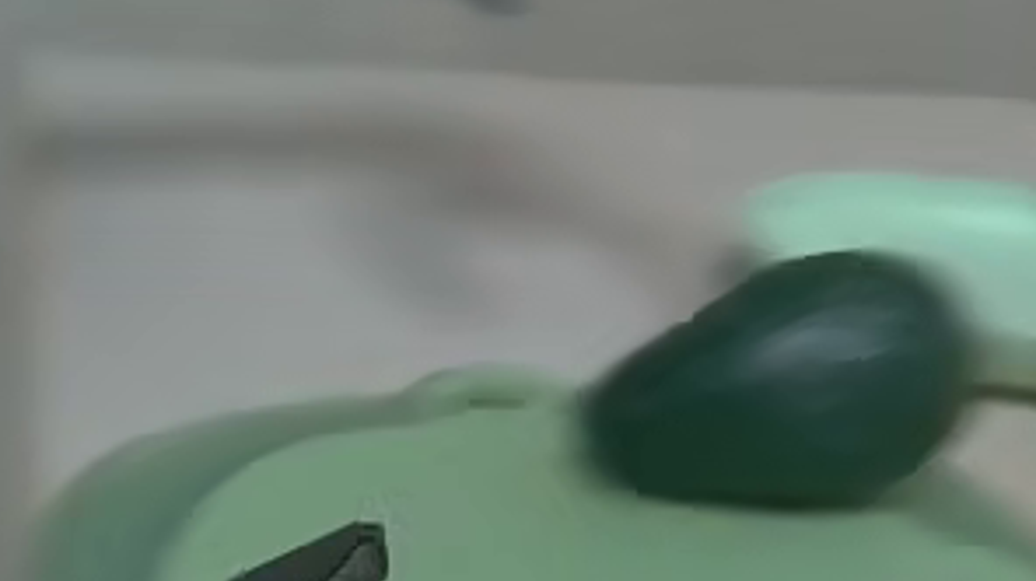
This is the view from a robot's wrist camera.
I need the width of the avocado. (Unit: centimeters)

5.5 centimeters

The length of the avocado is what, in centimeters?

7.9 centimeters

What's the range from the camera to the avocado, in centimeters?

29.2 centimeters

